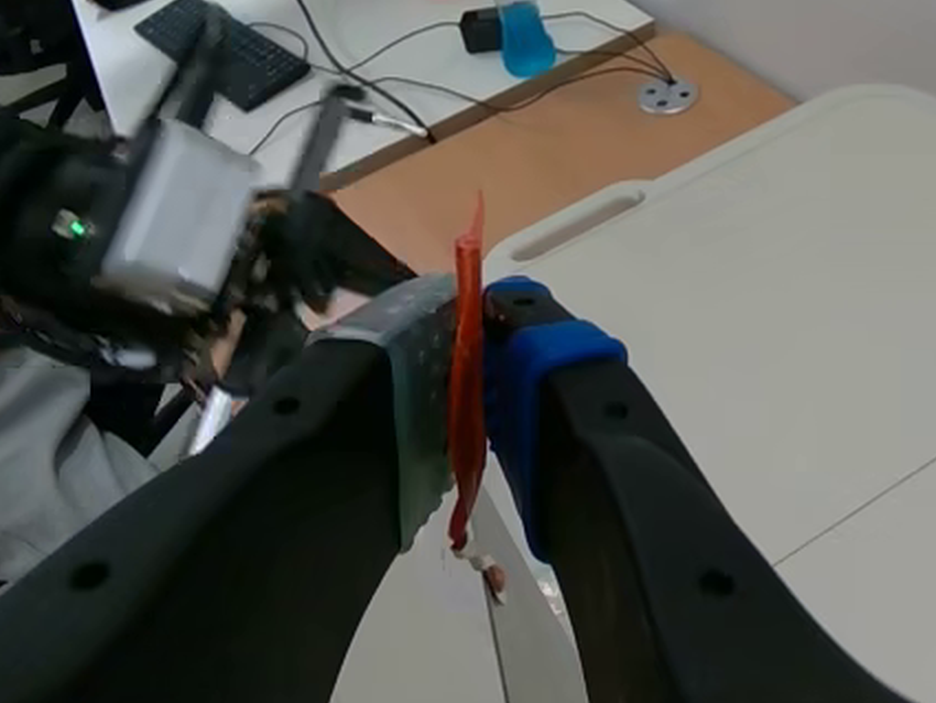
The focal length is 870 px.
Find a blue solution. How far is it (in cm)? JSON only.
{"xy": [527, 51], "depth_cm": 111.3}
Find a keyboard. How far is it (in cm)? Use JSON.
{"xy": [263, 69], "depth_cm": 122.5}
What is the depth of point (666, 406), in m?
0.481
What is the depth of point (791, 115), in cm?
63.0
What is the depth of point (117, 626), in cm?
5.9
